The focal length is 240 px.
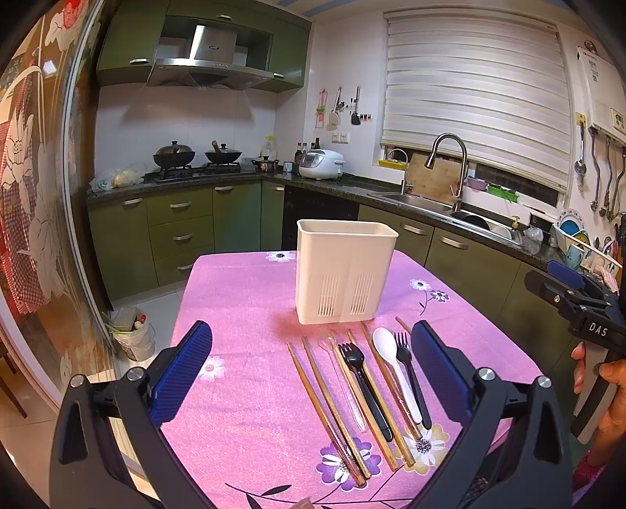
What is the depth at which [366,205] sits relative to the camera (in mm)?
1156

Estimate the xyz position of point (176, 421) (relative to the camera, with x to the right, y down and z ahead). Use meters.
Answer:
(-0.151, 0.184, 0.190)

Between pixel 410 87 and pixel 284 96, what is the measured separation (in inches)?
49.91

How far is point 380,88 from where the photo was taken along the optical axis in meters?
1.450

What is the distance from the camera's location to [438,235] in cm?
91.7

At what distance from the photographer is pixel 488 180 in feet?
3.837

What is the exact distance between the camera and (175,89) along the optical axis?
1.405m

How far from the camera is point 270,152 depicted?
226.2cm

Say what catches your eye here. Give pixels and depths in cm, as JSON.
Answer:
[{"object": "pink worktop", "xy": [243, 313], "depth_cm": 39.3}, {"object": "utensils", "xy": [375, 387], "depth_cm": 26.7}, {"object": "white holder", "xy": [344, 274], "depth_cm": 34.9}]

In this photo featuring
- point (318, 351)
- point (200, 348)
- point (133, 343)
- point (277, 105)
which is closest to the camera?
point (200, 348)

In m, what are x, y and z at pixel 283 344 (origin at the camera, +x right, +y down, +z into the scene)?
(-0.041, 0.129, 0.337)

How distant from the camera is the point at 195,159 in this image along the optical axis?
1.808m

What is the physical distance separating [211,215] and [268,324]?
55.64 inches

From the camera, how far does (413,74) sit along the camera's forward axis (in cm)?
127.2

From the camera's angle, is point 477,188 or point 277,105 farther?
point 277,105

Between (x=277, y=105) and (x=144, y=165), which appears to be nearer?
(x=144, y=165)

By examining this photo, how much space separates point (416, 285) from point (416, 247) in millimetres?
538

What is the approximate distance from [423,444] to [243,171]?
6.672 feet
